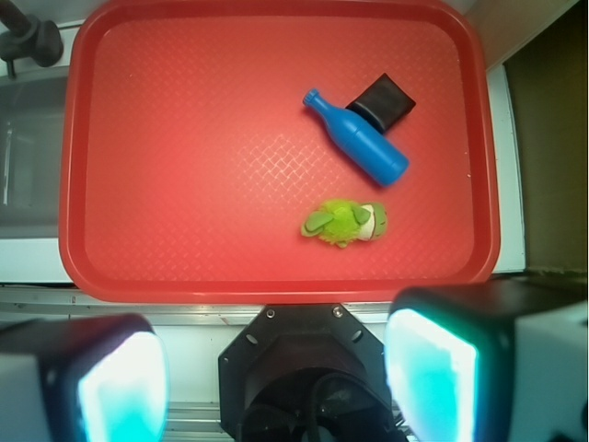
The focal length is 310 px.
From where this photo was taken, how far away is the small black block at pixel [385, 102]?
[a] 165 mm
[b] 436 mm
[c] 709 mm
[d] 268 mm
[d] 268 mm
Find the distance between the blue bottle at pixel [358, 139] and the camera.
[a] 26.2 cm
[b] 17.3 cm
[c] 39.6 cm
[a] 26.2 cm
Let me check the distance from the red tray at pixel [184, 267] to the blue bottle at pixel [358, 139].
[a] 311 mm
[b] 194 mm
[b] 194 mm
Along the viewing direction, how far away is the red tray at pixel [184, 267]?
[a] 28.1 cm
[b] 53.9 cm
[a] 28.1 cm
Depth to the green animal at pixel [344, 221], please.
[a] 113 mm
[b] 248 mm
[b] 248 mm
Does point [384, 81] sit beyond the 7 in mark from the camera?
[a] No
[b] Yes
[b] Yes
